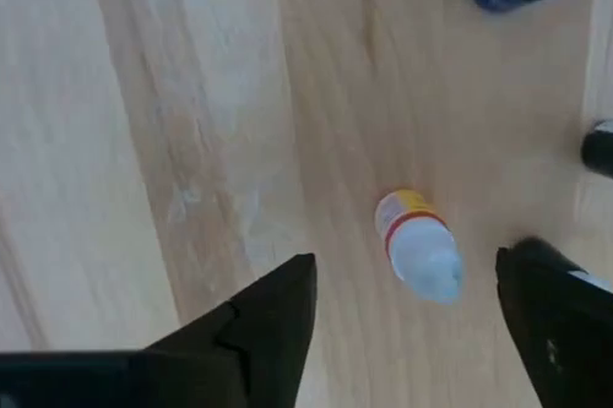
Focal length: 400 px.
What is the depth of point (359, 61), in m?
0.115
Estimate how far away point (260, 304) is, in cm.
7.3
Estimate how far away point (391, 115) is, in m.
0.121
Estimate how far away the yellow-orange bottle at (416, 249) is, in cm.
10.0
